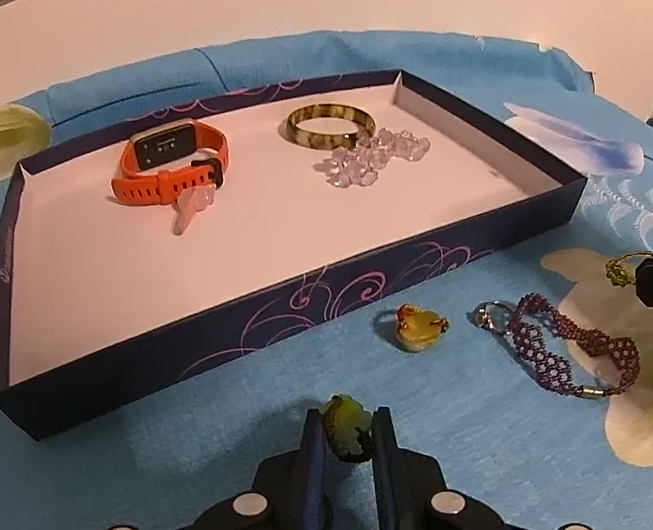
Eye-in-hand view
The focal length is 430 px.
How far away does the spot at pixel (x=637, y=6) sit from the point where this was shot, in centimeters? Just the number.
50.6
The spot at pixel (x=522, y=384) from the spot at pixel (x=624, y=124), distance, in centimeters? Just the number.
42.9
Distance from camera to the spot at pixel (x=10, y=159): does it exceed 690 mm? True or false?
False
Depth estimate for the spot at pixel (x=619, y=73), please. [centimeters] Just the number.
60.0
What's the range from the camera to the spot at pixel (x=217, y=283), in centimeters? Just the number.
18.0
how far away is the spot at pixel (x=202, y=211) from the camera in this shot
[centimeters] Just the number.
21.8
